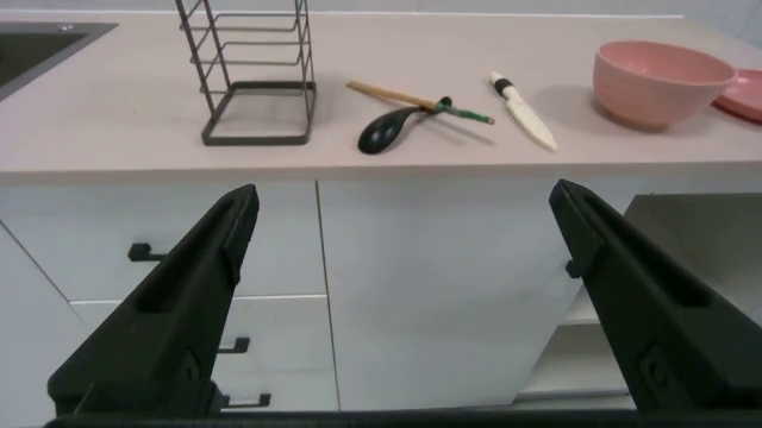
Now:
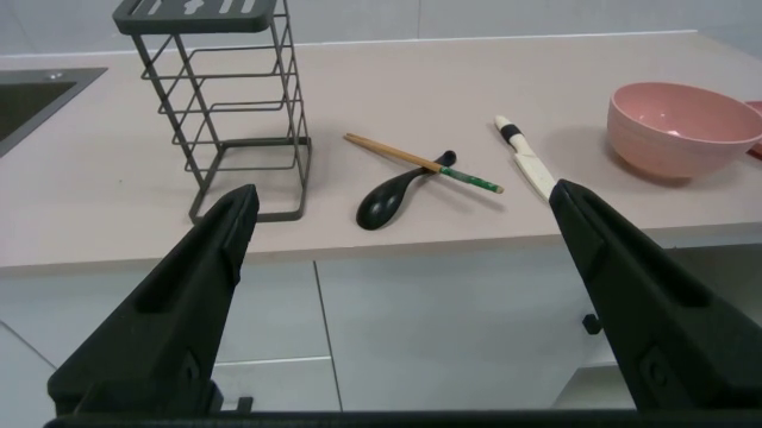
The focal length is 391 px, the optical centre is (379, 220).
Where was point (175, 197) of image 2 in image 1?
[188, 124]
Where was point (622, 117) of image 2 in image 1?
[607, 66]
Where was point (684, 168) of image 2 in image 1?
[661, 112]
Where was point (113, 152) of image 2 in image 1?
[127, 89]
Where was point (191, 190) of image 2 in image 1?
[203, 119]
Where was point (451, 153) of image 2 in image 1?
[448, 99]
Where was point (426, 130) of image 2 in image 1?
[425, 82]
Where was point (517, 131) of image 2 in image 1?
[509, 83]
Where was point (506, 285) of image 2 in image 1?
[495, 221]
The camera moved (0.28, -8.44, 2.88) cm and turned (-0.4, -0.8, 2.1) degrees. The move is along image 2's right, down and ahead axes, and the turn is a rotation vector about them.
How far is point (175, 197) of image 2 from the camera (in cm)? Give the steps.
Match in image 1: (188, 124)
Lens distortion: small
Without the rotation = (188, 124) rotated by (0.4, 0.8, -2.1) degrees = (191, 129)
Disparity in y = 129 - 197 = -68 px
Pixels from centre = 129 - 220 = -91 px
Depth = (focal length × move down - pixels from centre × move ahead) / disparity = (391 × (-8.44) - (-91) × 2.88) / (-68) = (-3300.04 - (-262.08)) / (-68) = -3037.96 / (-68) = 44.7 cm
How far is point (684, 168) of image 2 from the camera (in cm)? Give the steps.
Match in image 1: (661, 112)
Lens distortion: small
Without the rotation = (661, 112) rotated by (0.4, 0.8, -2.1) degrees = (666, 97)
Disparity in y = 97 - 168 = -71 px
Pixels from centre = 97 - 220 = -123 px
Depth = (focal length × move down - pixels from centre × move ahead) / disparity = (391 × (-8.44) - (-123) × 2.88) / (-71) = (-3300.04 - (-354.24)) / (-71) = -2945.8 / (-71) = 41.5 cm
